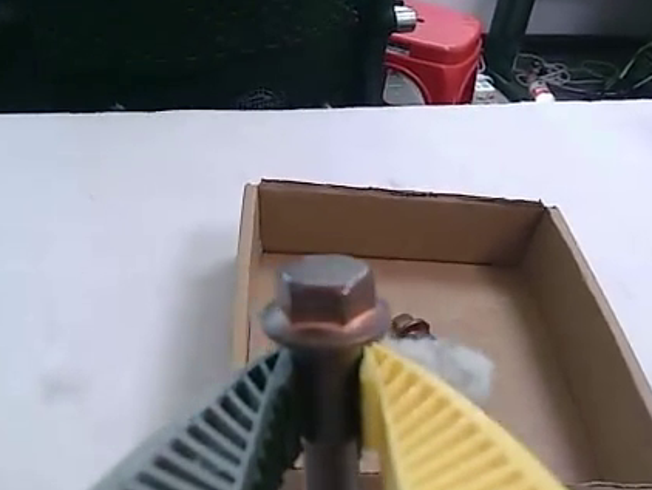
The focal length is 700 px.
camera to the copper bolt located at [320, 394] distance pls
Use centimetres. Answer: 11.9 cm
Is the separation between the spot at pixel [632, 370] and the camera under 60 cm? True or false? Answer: true
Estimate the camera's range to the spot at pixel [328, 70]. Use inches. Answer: 32.7 in
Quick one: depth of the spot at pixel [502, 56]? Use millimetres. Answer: 1946 mm
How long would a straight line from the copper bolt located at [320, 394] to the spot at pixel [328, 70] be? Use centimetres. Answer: 74.9 cm
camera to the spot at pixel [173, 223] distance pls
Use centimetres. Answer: 36.7 cm
